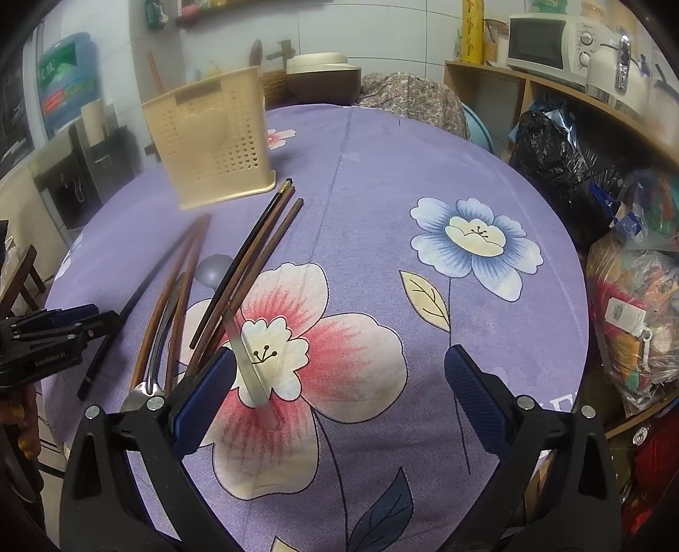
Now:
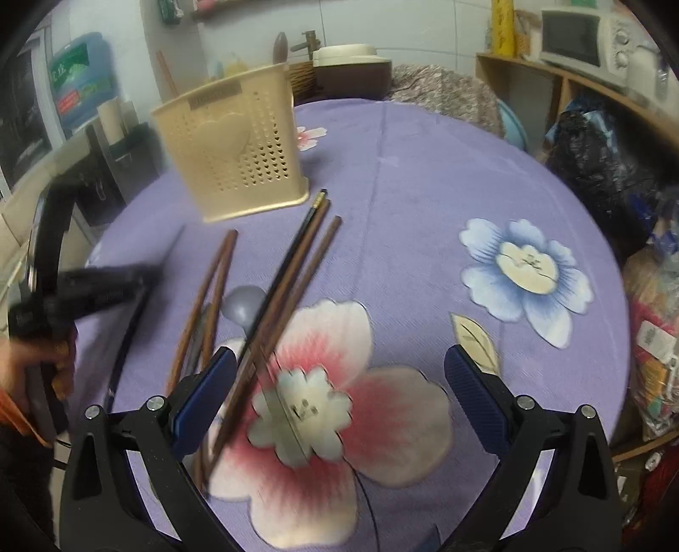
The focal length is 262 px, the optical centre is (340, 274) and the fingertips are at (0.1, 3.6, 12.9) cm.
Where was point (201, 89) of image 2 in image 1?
[185, 88]
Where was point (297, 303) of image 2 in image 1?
[262, 268]
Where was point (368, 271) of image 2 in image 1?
[326, 241]
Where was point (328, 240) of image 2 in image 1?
[291, 218]
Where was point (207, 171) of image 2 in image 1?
[187, 161]
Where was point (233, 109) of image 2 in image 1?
[213, 105]
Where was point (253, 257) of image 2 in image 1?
[224, 234]
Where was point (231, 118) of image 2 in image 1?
[211, 112]
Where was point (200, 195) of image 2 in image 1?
[179, 183]
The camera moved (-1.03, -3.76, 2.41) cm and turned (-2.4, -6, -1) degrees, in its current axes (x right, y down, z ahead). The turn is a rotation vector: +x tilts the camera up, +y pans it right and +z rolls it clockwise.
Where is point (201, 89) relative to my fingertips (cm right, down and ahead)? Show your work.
Same point in image 1: (185, 88)
Lens distortion: too large to triangulate
Depth ≈ 16.5 cm
Right of the camera ≈ -12.4 cm
Down from the camera ≈ -16.4 cm
Offset = (right, down, depth) − fingertips = (-12.4, -16.4, 16.5) − (0.1, 3.6, 12.9) = (-12.5, -20.0, 3.6) cm
Between the fingers? no
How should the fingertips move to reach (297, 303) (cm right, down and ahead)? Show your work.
Same point in image 1: (262, 268)
Lens distortion: small
Without the rotation = (262, 268) rotated by (2.4, 6, 1) degrees = (291, 256)
Parallax in y = 256 − 303 = -47 px
Pixels from centre = 256 − 274 = -18 px
Depth = (focal length × move down − pixels from centre × move ahead) / parallax = (262 × (-3.76) − (-18) × 2.41) / (-47) = (-985.12 − (-43.38)) / (-47) = -941.74 / (-47) = 20.0 cm
Right of the camera = (x − centre x) × depth / focal length = (297 − 340) × 20.0 / 262 = -3.3 cm
Down from the camera = (y − centre y) × depth / focal length = (303 − 274) × 20.0 / 262 = 2.2 cm
Offset = (right, down, depth) − fingertips = (-3.3, 2.2, 20.0) − (0.1, 3.6, 12.9) = (-3.4, -1.4, 7.1) cm
Between the fingers? no
